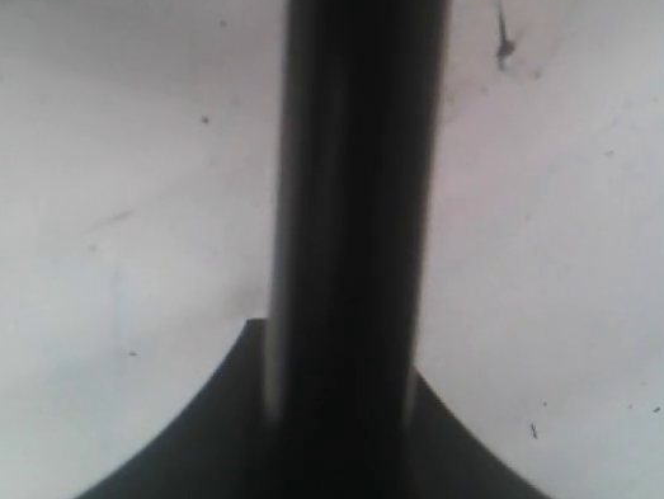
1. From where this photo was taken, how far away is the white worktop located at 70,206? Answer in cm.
Depth: 10 centimetres.
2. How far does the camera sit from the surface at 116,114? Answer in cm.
Roughly 10 centimetres from the viewpoint.
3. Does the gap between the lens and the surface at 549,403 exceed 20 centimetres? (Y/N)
N
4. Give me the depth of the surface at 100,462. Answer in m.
About 0.14 metres.
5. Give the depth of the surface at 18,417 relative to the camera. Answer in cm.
Estimated at 12 centimetres.
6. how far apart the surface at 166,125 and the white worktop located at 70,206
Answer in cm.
The distance is about 2 centimetres.
